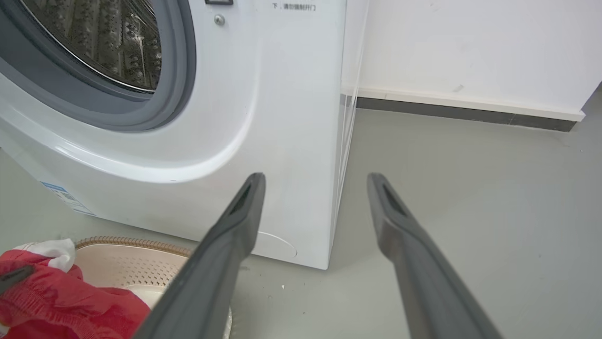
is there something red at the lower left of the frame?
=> Yes, there's red fabric at the lower left.
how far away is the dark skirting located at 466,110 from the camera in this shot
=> 0.789 m
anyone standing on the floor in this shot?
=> No, there's nobody in view.
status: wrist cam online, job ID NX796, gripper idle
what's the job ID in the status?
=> NX796
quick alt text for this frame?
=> Gripper facing a white washer beside a laundry basket
